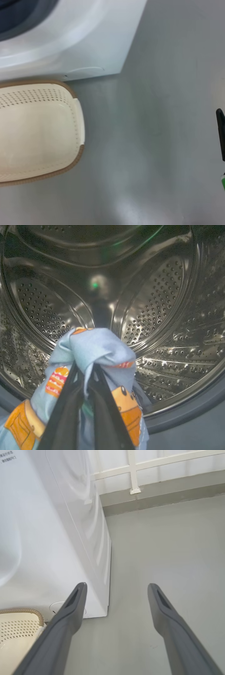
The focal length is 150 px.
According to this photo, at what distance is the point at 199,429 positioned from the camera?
0.556 ft

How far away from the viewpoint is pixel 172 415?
0.194 metres

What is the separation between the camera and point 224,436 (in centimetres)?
15.0

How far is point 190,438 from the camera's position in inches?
6.64

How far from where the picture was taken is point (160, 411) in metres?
0.204

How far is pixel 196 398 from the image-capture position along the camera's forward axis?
7.47 inches

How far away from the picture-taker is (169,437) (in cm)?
18.0
